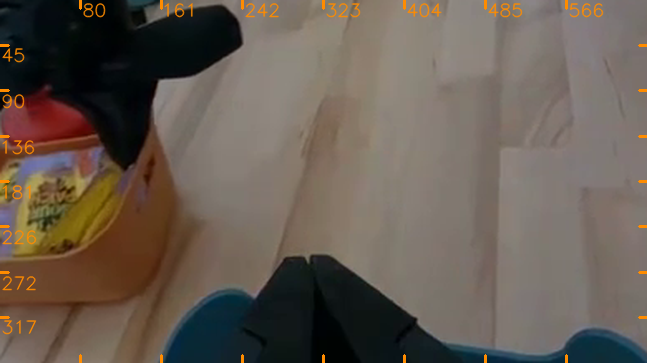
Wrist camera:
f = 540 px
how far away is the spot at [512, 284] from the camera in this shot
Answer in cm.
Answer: approximately 32.7cm
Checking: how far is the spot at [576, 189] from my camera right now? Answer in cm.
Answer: approximately 36.2cm
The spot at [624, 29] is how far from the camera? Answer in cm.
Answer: approximately 45.2cm
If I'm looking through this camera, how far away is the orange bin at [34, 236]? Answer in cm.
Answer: approximately 36.8cm
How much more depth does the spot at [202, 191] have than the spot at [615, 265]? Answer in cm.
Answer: approximately 10.3cm
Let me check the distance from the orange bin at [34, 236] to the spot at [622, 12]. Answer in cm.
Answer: approximately 49.2cm
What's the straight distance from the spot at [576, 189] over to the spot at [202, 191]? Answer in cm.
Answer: approximately 26.5cm
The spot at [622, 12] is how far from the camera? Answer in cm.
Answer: approximately 46.5cm
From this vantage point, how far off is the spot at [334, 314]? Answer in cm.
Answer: approximately 7.9cm
